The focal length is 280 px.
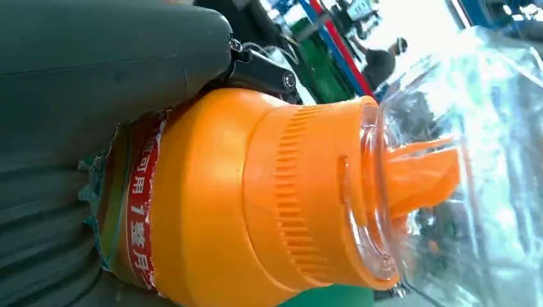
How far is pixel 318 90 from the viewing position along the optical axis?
2.22 m

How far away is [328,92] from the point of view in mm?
2217

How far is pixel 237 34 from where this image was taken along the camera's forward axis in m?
0.69
